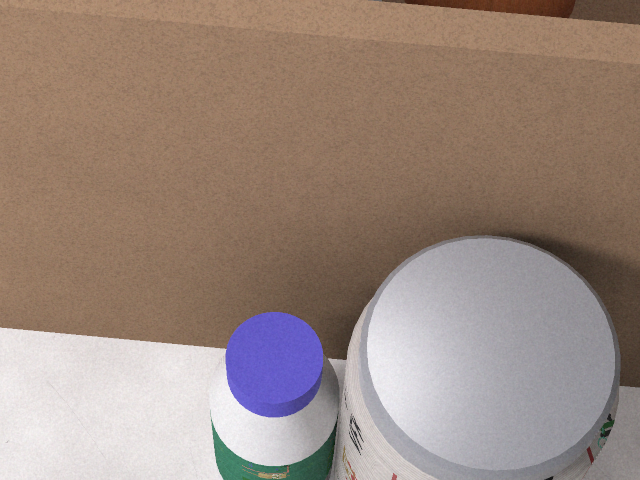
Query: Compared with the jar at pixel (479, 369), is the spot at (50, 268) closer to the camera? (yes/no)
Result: no
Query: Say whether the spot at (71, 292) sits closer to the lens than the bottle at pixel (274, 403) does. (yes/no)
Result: no
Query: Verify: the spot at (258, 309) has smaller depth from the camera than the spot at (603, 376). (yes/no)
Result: no
